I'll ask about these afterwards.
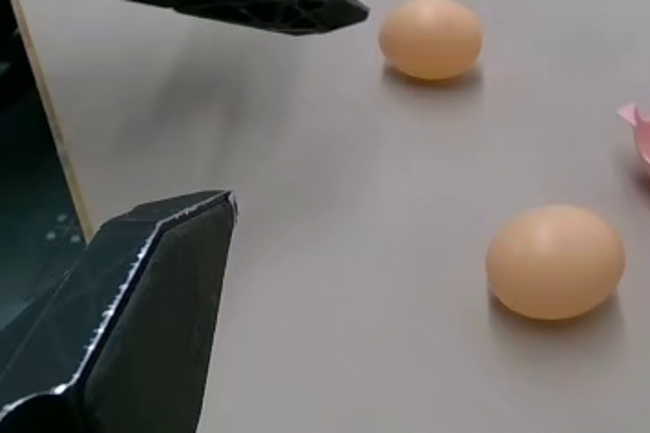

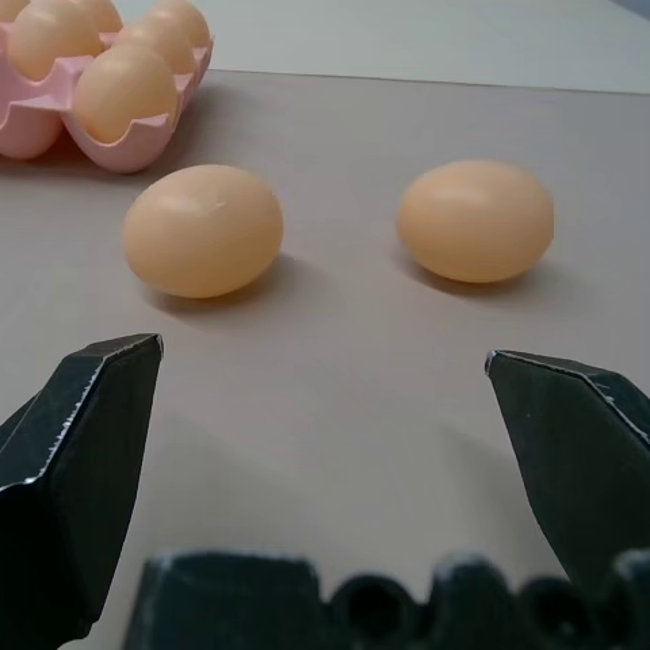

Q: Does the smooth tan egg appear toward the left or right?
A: Left.
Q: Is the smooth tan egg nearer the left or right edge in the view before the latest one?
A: Right.
